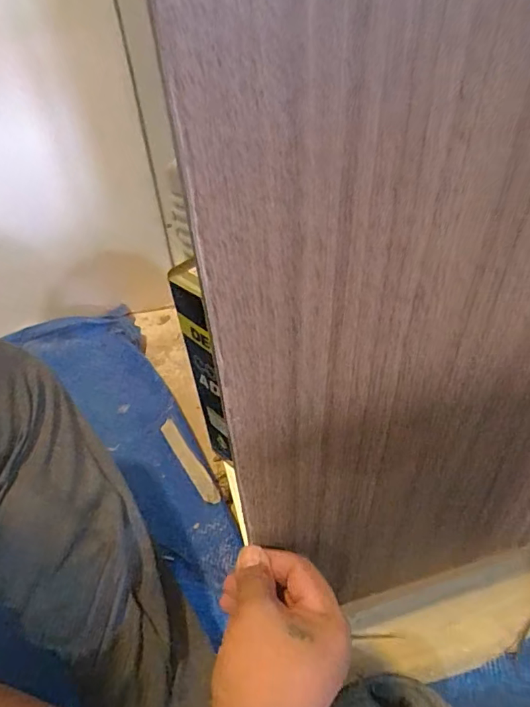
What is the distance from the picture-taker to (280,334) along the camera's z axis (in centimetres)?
21.1

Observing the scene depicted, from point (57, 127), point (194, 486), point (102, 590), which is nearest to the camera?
point (102, 590)

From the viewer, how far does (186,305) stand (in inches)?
15.71

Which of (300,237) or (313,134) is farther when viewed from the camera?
(300,237)

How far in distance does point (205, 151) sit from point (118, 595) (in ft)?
1.208

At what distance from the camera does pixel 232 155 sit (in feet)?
0.508

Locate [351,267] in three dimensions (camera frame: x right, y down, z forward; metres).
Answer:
(0.035, -0.035, 0.196)

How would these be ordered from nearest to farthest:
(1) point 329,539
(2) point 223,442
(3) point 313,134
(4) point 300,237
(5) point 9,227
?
(3) point 313,134
(4) point 300,237
(1) point 329,539
(2) point 223,442
(5) point 9,227

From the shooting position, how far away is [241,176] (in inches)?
6.32

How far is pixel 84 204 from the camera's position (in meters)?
0.821

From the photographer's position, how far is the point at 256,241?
179 mm

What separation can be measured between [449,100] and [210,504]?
0.545 meters

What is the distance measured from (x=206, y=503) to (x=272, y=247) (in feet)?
1.632

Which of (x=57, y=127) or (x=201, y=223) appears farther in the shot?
(x=57, y=127)

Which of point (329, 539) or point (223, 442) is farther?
point (223, 442)

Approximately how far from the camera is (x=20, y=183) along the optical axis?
2.575ft

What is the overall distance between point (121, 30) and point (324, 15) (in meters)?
0.639

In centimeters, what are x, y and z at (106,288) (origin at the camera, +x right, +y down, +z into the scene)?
(-30.2, -12.5, 91.4)

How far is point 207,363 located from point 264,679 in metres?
0.252

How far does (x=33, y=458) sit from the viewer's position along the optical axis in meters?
0.408

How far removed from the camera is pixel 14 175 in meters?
0.775

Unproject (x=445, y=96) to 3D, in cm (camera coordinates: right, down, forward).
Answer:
(6.1, -8.7, 16.2)

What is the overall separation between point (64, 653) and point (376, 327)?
1.183 ft
